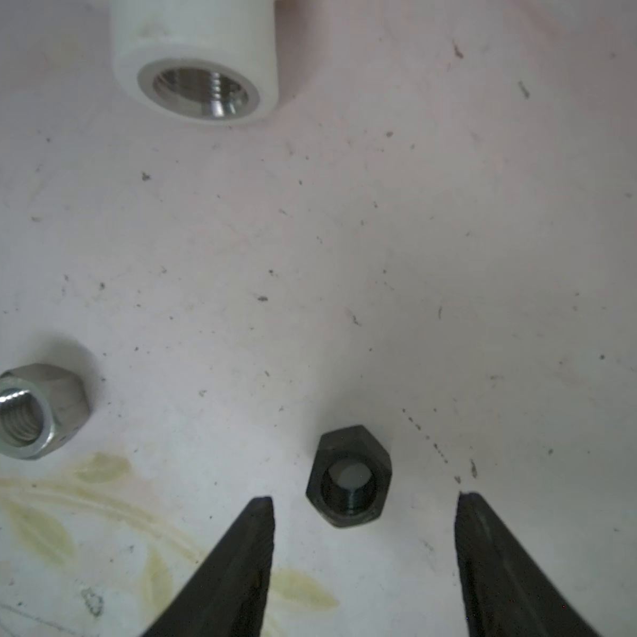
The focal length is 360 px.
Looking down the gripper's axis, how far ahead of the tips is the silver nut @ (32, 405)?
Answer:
It's 28 millimetres.
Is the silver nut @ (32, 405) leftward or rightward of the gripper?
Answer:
Left for the silver nut @ (32, 405).
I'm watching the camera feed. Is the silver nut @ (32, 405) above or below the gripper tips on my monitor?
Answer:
In the picture, the silver nut @ (32, 405) is above the gripper tips.
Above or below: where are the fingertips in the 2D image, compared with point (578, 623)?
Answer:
In the 2D image, the fingertips are above point (578, 623).
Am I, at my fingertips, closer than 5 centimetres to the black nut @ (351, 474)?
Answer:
yep
